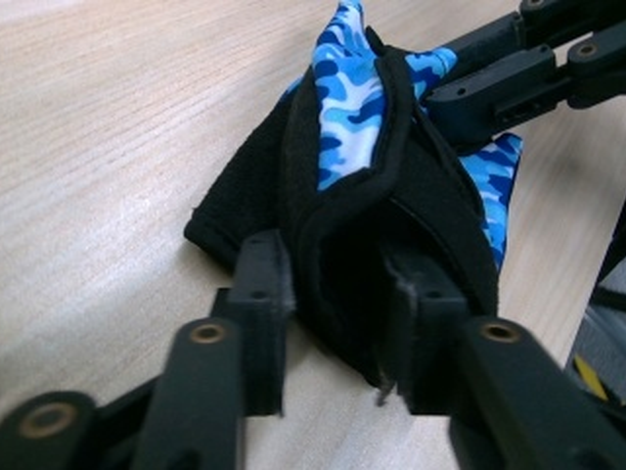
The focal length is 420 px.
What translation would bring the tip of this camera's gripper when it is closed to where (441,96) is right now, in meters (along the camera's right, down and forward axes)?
(0.035, -0.050, 0.021)

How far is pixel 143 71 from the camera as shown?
0.12 m

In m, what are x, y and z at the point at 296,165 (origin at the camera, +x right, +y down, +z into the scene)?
(-0.004, -0.015, 0.091)

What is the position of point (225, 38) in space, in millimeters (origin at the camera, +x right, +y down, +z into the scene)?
(-30, -68, 144)

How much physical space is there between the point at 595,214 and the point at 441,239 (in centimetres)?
15.8

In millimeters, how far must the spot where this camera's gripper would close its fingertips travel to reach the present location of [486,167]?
64

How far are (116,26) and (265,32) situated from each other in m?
0.05

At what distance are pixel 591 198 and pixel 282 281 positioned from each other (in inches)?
7.32

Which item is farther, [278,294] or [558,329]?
[558,329]

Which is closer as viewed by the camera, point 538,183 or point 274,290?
point 274,290

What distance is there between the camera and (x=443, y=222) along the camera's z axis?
8.5 cm

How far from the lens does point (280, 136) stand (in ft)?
0.34

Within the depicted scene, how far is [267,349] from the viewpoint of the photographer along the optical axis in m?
0.07

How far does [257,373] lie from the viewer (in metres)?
0.07

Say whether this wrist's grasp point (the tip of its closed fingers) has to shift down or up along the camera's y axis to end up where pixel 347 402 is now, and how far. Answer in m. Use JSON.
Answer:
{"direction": "down", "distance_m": 0.036}

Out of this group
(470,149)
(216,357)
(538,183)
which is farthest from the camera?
(538,183)

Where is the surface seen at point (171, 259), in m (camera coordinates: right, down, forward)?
(-0.035, 0.006, 0.102)

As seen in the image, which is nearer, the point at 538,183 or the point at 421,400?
the point at 421,400

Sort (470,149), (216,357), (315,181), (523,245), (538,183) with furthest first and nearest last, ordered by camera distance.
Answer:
1. (538,183)
2. (523,245)
3. (470,149)
4. (315,181)
5. (216,357)

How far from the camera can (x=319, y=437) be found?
0.330 feet

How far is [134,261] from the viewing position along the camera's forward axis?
9.8 cm

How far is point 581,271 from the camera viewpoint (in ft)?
0.58

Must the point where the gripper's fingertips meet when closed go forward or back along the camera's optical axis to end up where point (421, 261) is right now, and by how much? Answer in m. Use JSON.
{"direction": "back", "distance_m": 0.031}

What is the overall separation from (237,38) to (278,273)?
102 millimetres

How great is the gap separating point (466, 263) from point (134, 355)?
72mm

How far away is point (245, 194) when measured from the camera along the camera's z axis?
9.8 centimetres

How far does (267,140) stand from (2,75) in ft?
0.23
